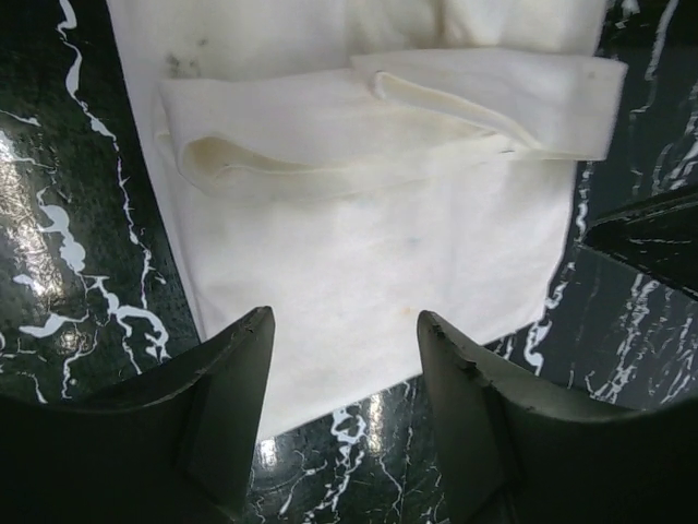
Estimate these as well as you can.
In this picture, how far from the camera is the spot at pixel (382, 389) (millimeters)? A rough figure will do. 246 millimetres
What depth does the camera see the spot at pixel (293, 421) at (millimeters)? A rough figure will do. 229 millimetres
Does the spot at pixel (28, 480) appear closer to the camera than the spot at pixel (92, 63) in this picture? yes
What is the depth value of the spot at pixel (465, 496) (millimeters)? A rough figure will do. 91 millimetres
